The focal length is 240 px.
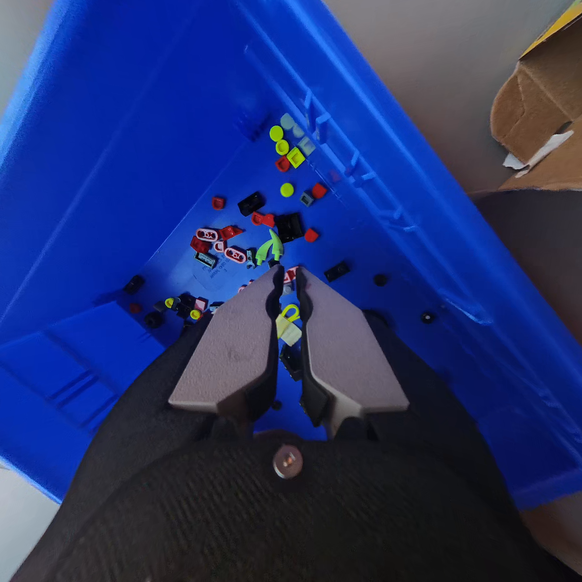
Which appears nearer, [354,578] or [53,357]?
[354,578]

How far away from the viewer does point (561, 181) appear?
0.335 feet

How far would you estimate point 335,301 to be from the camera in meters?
0.102

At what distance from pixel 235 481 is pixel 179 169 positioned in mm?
137

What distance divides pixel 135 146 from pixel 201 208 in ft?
0.225

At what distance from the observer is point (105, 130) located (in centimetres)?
8.4

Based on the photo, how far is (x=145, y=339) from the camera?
7.85 inches

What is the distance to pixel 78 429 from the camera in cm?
14.0

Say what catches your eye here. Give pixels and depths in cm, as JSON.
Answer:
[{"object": "open cardboard box", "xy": [541, 104], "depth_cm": 12.6}, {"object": "blue bin", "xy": [132, 132], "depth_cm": 9.2}]

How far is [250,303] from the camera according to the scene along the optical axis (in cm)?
10.1

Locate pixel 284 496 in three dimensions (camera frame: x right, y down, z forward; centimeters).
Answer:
(-0.1, 3.8, 4.5)

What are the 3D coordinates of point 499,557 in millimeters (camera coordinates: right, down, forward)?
(33, 42, 39)

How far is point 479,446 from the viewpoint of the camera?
0.056 metres

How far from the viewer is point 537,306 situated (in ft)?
0.209

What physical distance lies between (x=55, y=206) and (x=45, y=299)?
0.070 m

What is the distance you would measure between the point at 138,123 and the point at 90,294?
0.407ft

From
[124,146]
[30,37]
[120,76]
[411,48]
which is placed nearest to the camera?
[120,76]

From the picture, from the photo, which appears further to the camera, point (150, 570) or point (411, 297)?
point (411, 297)
